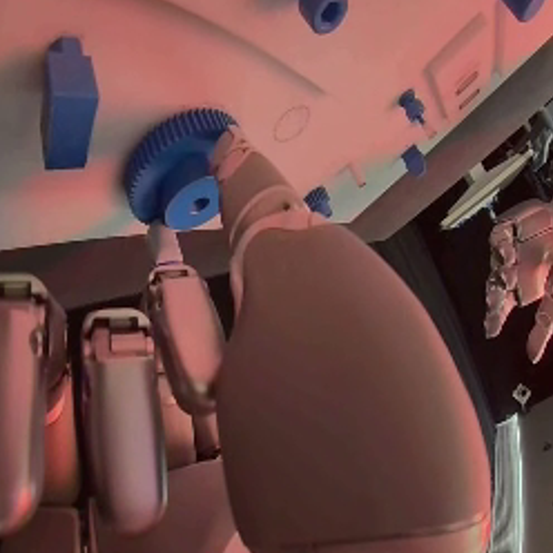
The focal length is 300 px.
> The blue block at <70, 103> is fixed. To meet it, should the gear go farther from the camera or closer to the camera? Select one of those two.
A: closer B: farther
A: closer
> To get to the blue block at <70, 103>, must the gear move right or left in the picture?
A: left B: right
A: left
